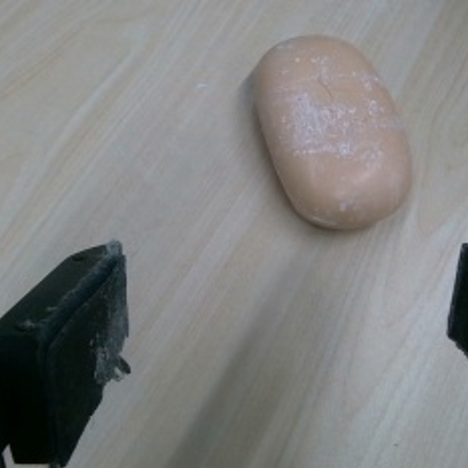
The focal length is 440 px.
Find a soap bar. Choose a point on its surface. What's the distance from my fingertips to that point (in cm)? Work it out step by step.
Where the fingertips would meet: at (288, 270), depth ≈ 11.4 cm
Soap bar: at (332, 127), depth ≈ 17.2 cm
Forward = object depth − fingertip depth = 17.2 − 11.4 = 5.8 cm
Right of the fingertips ≈ 2.2 cm
Down from the fingertips ≈ -5.2 cm
Distance = √(forward² + right² + down²) = √(5.8² + 2.2² + (-5.2)²) = 8.1 cm
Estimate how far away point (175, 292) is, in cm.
16.9
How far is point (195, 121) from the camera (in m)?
0.199
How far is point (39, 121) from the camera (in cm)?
19.2
